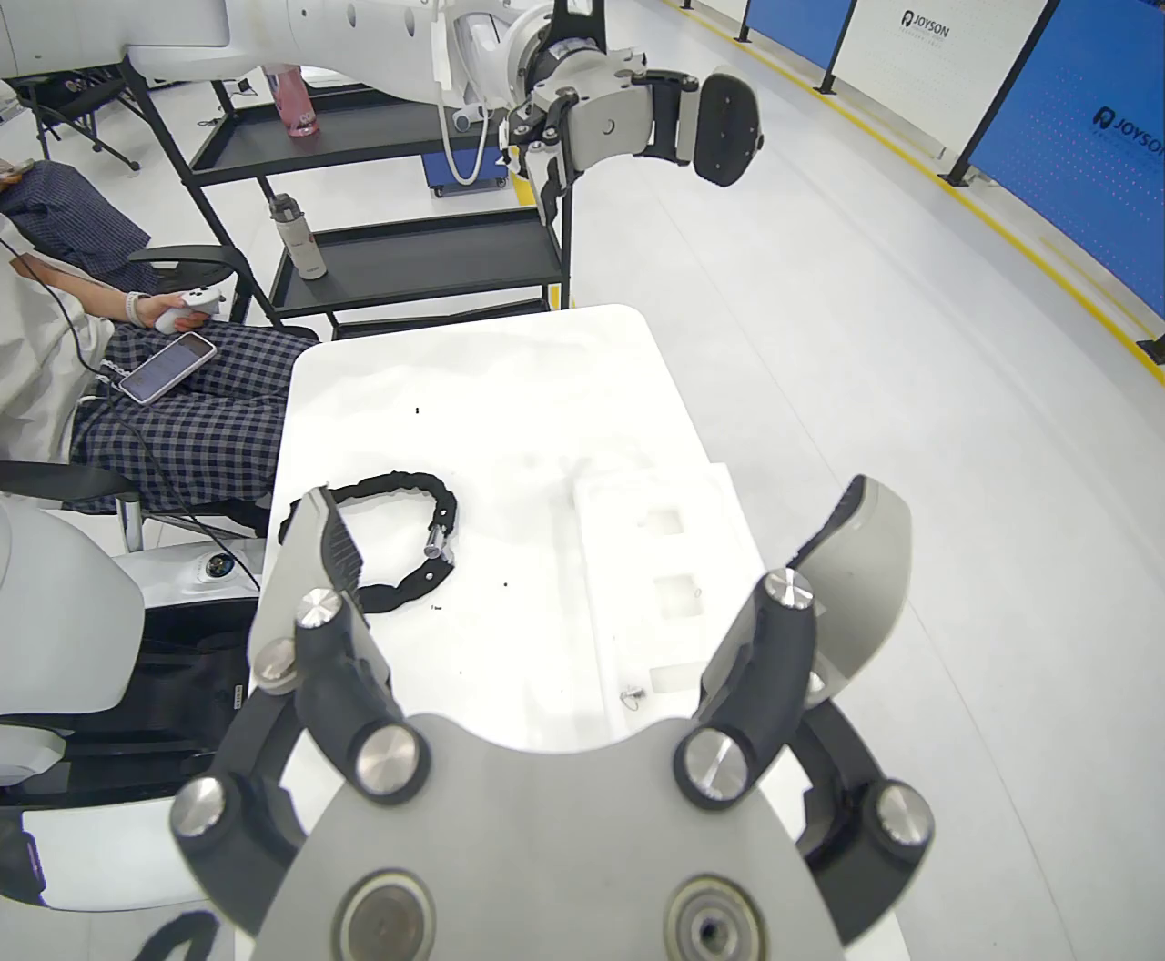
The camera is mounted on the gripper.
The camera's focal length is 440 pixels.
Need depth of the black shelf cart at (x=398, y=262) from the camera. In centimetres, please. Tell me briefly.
The black shelf cart at (x=398, y=262) sits about 117.6 centimetres away.
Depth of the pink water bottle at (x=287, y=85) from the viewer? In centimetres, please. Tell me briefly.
Close to 88.0 centimetres.
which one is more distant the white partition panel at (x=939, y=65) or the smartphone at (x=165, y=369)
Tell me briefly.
The white partition panel is the more distant one.
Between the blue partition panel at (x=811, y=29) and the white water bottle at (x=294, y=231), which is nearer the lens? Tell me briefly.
Looks like the white water bottle.
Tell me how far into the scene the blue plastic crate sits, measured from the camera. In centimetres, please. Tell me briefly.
About 194.4 centimetres from the camera.
